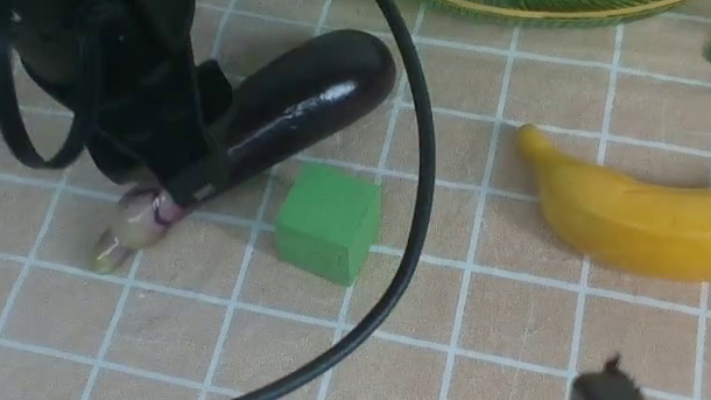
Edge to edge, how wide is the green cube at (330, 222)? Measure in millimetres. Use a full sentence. For the green cube at (330, 222), the width is 45 mm.
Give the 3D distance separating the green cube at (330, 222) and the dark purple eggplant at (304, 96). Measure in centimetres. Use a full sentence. The green cube at (330, 222) and the dark purple eggplant at (304, 96) sit about 6.7 cm from each other.
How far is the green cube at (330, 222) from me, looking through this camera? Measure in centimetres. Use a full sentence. Along the camera's viewing axis, the green cube at (330, 222) is 43.6 cm out.
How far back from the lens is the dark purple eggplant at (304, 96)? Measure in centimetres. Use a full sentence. Measured from the camera, the dark purple eggplant at (304, 96) is 47.3 cm away.
